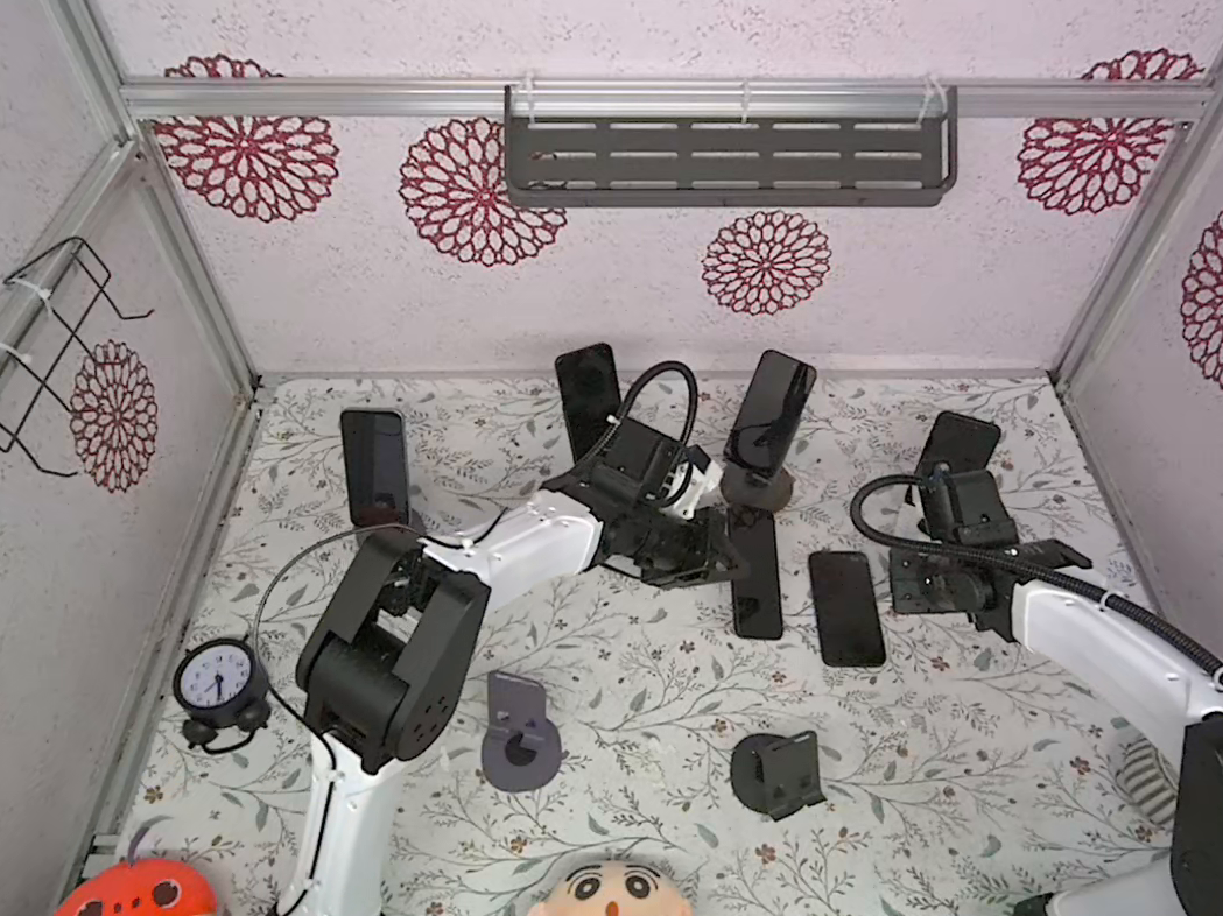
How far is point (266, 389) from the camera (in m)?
1.265
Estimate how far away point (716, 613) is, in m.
1.004
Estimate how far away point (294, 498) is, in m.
1.112
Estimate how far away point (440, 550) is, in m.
0.592
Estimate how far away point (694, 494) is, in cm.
89.3
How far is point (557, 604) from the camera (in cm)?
100.9
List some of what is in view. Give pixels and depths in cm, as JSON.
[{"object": "front right black stand", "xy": [767, 761], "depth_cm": 80.3}, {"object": "front left grey round stand", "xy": [521, 748], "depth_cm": 84.6}]
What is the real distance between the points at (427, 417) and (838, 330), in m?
0.591
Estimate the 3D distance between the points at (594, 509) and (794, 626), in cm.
37.5
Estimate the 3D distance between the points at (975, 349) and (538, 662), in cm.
78.0
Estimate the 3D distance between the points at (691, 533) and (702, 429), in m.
0.335
